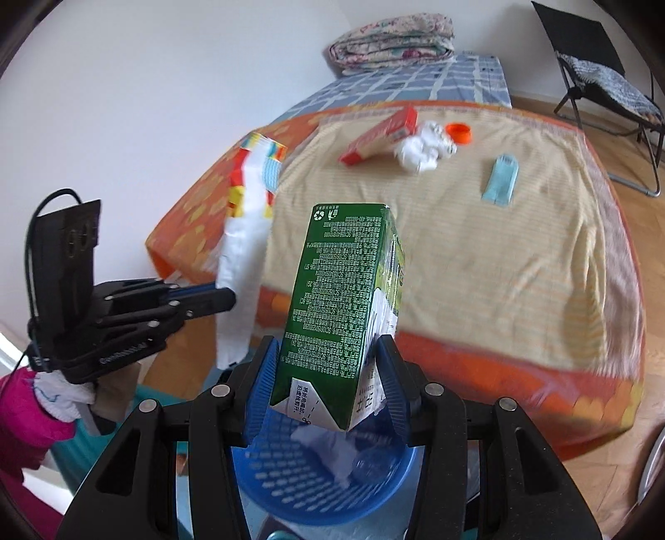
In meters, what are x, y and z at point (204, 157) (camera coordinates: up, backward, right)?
(0.461, -0.838, -0.476)

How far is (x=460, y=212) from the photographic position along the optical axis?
0.270 meters

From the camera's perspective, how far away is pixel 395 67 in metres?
1.037

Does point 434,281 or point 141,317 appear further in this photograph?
point 434,281

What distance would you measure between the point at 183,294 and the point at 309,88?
141.6 cm

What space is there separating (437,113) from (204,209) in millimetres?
605

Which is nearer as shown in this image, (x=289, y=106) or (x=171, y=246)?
(x=171, y=246)

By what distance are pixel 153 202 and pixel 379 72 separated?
1281mm

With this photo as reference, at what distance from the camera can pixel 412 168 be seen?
306 mm

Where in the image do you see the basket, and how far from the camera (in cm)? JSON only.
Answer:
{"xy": [290, 469], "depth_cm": 31.3}

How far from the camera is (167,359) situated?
79.0cm

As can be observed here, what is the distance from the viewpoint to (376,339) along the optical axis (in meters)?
0.112

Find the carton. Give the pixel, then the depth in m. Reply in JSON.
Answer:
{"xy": [336, 307], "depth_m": 0.106}

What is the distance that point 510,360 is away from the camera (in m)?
0.172

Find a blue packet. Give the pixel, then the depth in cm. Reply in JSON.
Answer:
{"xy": [502, 179], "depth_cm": 26.5}

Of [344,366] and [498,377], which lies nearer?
[344,366]

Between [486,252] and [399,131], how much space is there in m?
0.205

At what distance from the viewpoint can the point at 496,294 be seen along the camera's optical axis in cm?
20.5

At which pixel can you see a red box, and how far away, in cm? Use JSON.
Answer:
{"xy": [380, 135], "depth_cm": 33.0}

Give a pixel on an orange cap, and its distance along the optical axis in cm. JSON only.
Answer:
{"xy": [459, 132], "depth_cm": 35.1}

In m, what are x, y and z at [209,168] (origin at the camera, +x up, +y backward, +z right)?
(0.419, -0.863, -0.457)

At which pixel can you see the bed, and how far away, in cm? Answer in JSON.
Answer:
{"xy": [477, 249], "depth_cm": 23.6}

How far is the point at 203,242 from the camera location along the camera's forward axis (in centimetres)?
48.2
